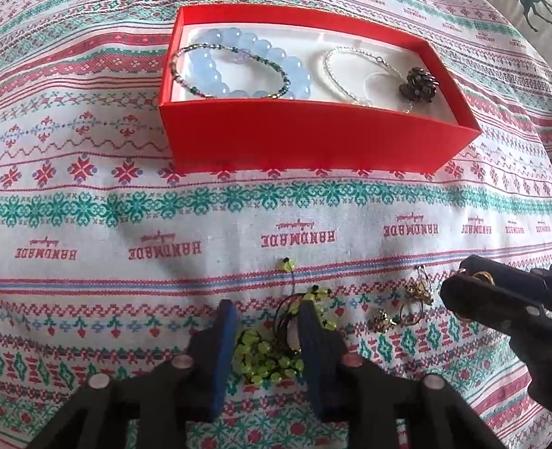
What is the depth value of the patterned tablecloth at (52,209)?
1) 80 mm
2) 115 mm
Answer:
2
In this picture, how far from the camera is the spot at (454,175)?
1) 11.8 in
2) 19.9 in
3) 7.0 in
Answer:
3
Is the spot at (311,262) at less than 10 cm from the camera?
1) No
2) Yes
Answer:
1
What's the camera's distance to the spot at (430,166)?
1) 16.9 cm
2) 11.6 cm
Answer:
1
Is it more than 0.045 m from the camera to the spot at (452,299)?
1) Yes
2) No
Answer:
1
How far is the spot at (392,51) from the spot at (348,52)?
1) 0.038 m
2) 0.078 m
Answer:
1
